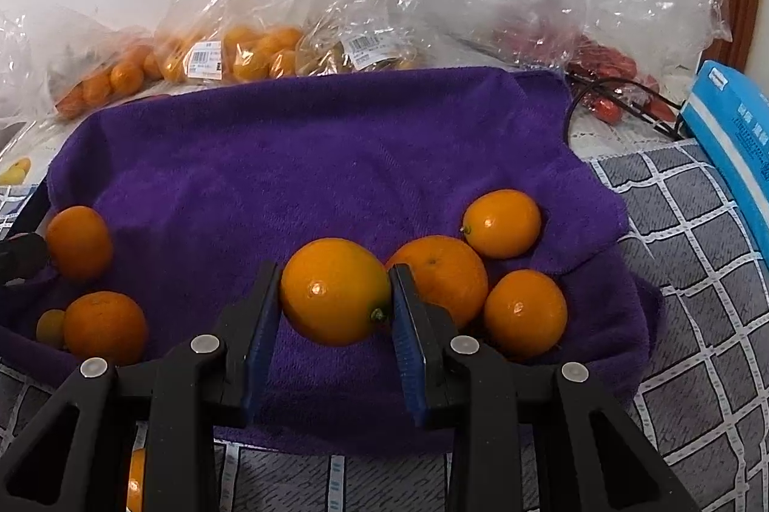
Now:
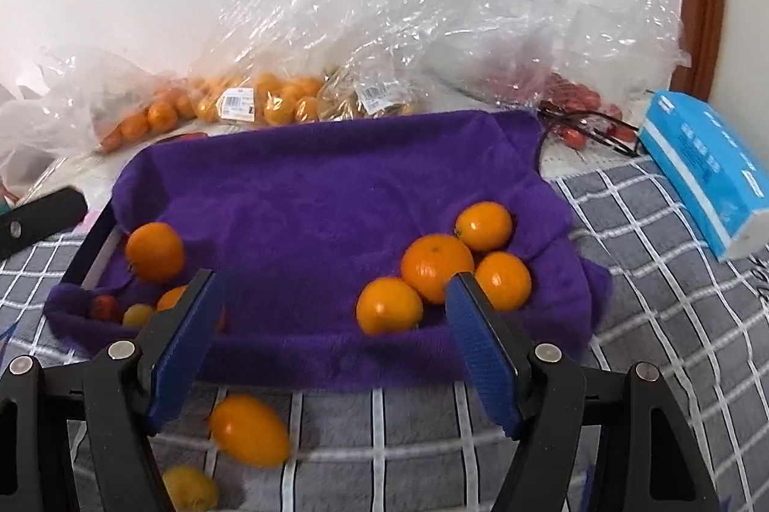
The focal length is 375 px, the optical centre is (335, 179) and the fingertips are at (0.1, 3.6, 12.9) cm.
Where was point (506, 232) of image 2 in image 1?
[532, 233]
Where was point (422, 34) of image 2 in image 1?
out of view
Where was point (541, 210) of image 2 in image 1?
[580, 205]
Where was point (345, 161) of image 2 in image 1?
[324, 126]
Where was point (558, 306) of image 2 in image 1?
[601, 345]
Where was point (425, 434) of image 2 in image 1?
out of view
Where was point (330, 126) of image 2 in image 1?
[307, 82]
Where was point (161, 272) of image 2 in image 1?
[80, 269]
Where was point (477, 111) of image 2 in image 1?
[492, 68]
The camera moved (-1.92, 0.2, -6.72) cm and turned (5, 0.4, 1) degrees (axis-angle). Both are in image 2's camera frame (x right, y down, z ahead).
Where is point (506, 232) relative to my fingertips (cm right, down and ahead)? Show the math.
Match in image 1: (532, 233)
Lens distortion: noticeable, but triangulation still works here
With the camera's turn undone = (532, 233) rotated by (-5, -0.4, -1) degrees = (533, 263)
Shift in y = 263 - 232 = 31 px
Pixels from centre = 263 - 179 = 84 px
Depth = (focal length · move down - pixels from centre · move ahead) / shift = (375 · 0.2 - 84 · (-6.72)) / 31 = (75 - (-564.48)) / 31 = 639.48 / 31 = 20.6 cm
Right of the camera ≈ 10.3 cm
Down from the camera ≈ 3.2 cm
Offset = (right, down, depth) - fingertips = (10.3, 3.2, 20.6) - (0.1, 3.6, 12.9) = (10.2, -0.4, 7.7) cm
Would the fingertips close on that exact spot? no
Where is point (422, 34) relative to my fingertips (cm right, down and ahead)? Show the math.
Match in image 1: out of view, so can't triangulate
Depth by eye ≈ 32.0 cm
Right of the camera ≈ 8.1 cm
Down from the camera ≈ -13.3 cm
Offset = (right, down, depth) - fingertips = (8.1, -13.3, 32.0) - (0.1, 3.6, 12.9) = (8.0, -16.9, 19.1) cm
Would the fingertips close on that exact spot? no
